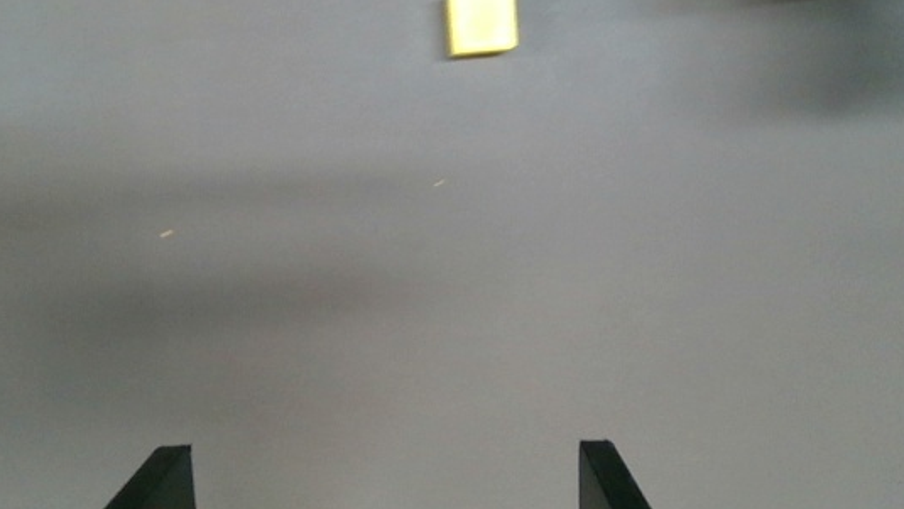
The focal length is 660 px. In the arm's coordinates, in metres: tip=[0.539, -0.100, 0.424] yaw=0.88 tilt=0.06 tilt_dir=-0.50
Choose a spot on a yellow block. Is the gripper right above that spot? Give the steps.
Yellow block: at (484, 27)
Going straight down, the gripper lands at: (407, 199)
Error right in the picture ≈ 0.064 m
Error up in the picture ≈ 0.141 m
Picture right, in the arm's axes = (cos(yaw), sin(yaw)) = (cos(0.88), sin(0.88)) = (0.637, 0.771)
Picture up, in the arm's axes = (-sin(yaw), cos(yaw)) = (-0.771, 0.637)
Move = error right * picture right + error up * picture up = 0.064 * (0.637, 0.771) + 0.141 * (-0.771, 0.637) = (-0.068, 0.139) m
New position = tip + move = (0.539, -0.100) + (-0.068, 0.139) = (0.471, 0.039) m
Length of the move = sqrt((-0.068)^2 + 0.139^2) = 0.155 m
Lined up (within 0.02 m)? 0.155 >= 0.02, so no
